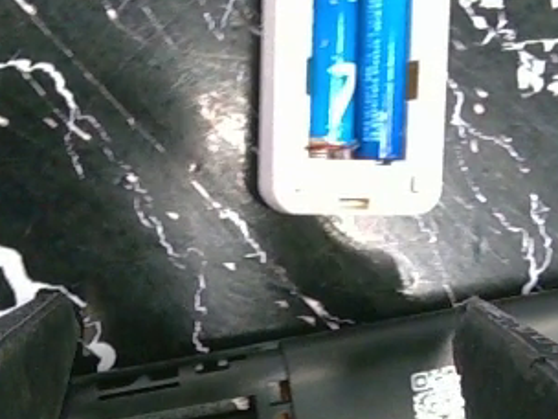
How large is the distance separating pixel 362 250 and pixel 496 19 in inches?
2.47

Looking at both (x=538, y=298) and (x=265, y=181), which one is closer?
(x=265, y=181)

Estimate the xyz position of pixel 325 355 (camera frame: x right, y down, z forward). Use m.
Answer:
(0.010, 0.032, 0.156)

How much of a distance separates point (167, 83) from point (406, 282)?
0.236 feet

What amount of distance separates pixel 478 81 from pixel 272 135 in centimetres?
5.7

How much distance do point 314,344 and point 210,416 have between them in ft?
0.090

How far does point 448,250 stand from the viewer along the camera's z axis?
172mm

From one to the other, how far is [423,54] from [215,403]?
85 millimetres

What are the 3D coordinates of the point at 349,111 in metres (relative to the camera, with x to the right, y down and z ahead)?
(0.014, -0.020, 0.145)

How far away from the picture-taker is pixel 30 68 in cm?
15.1

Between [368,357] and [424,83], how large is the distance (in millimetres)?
60

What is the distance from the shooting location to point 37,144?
0.499 feet

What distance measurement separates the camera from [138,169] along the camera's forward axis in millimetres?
157

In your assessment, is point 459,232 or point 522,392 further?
point 459,232

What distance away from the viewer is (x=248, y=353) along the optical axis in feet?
0.506

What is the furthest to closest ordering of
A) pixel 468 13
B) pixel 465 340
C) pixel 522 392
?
pixel 468 13, pixel 465 340, pixel 522 392

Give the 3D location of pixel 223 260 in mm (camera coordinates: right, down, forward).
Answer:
(-13, 11, 162)

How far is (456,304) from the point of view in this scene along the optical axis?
17.3 centimetres

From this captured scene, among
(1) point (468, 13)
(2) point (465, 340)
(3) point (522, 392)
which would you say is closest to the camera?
(3) point (522, 392)

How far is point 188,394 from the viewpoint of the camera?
0.149m

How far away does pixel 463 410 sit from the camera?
0.520ft

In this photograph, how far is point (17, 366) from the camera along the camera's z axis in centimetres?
11.7
